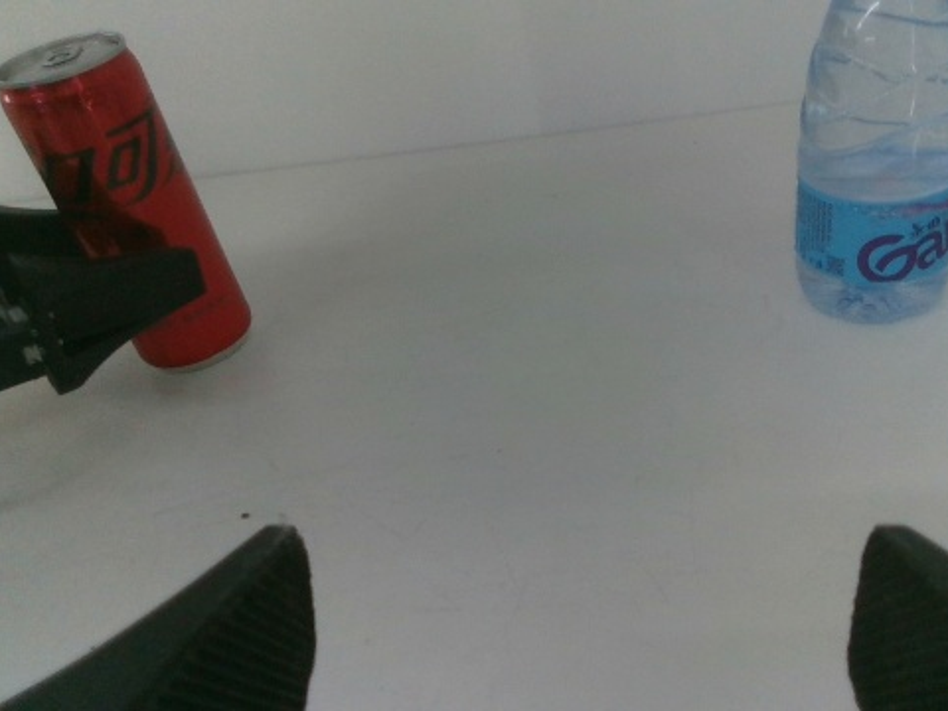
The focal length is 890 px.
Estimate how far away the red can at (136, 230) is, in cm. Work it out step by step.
True size ≈ 15.4 cm
Endpoints: (51, 42), (198, 366)
Apparent size = √((198 - 51)² + (366 - 42)²) = 356 px
Distance = focal length · true size / apparent size = 890 · 15.4 / 356 = 38.5 cm
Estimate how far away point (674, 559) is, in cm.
30.9
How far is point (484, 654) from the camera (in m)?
0.289
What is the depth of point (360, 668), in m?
0.291
